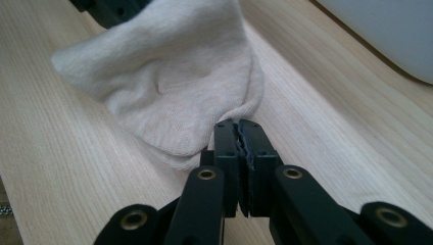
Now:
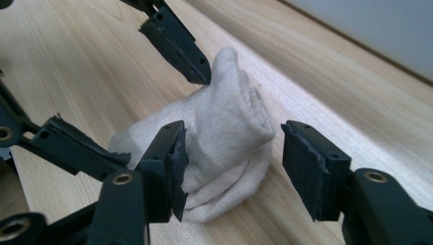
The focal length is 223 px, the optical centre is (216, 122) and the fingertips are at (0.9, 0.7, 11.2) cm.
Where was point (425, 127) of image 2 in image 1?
[377, 99]
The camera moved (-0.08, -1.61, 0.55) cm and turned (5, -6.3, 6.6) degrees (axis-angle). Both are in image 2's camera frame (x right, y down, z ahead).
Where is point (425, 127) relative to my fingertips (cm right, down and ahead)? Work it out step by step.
In image 1: (377, 99)
Lens distortion: small
Without the rotation = (377, 99) rotated by (-5, 6.3, -6.6) degrees = (413, 96)
Shift in y = 96 - 127 = -31 px
Pixels from centre = 96 - 122 = -26 px
Depth = (focal length * move down - pixels from centre * move ahead) / shift = (223 * (-1.61) - (-26) * 0.55) / (-31) = (-359.03 - (-14.3)) / (-31) = -344.73 / (-31) = 11.1 cm
Right of the camera = (x - centre x) * depth / focal length = (425 - 216) * 11.1 / 223 = 10.4 cm
Down from the camera = (y - centre y) * depth / focal length = (127 - 122) * 11.1 / 223 = 0.2 cm
From the fingertips = (right, down, depth) - fingertips = (10.4, 0.2, 11.1) - (0.9, 0.7, 11.2) = (9.5, -0.5, -0.1) cm
Is that point where the fingertips would close? no
